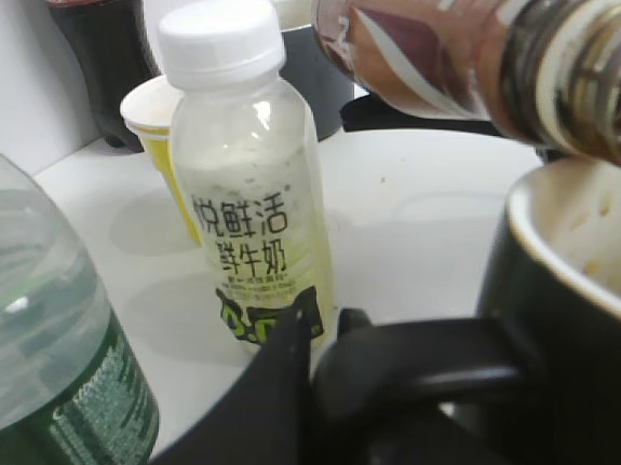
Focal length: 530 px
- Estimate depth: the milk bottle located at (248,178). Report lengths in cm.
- roughly 17.8cm
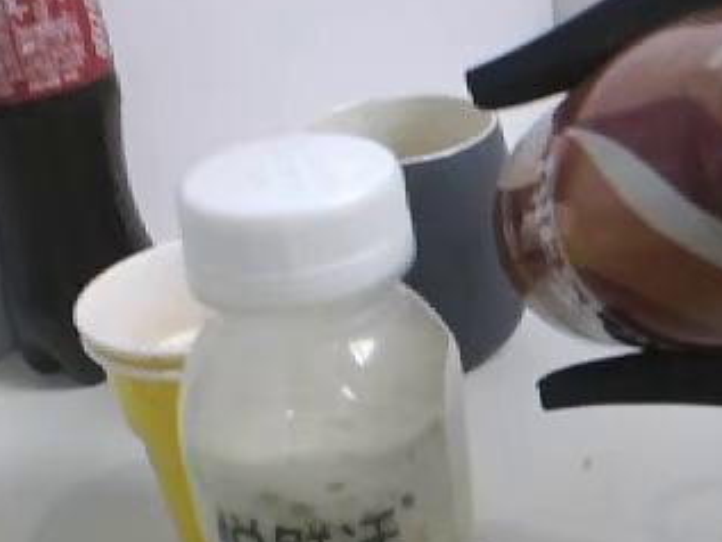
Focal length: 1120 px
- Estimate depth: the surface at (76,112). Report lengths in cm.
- roughly 40.4cm
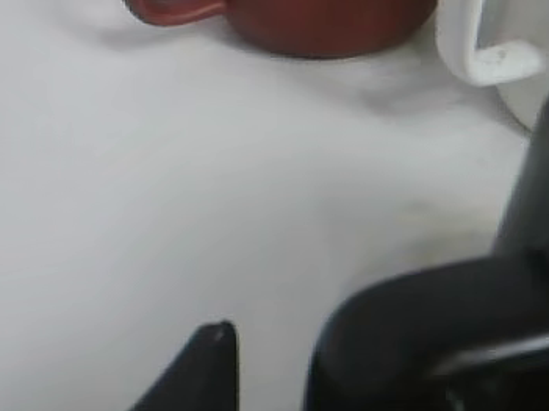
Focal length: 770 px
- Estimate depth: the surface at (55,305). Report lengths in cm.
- roughly 18.3cm
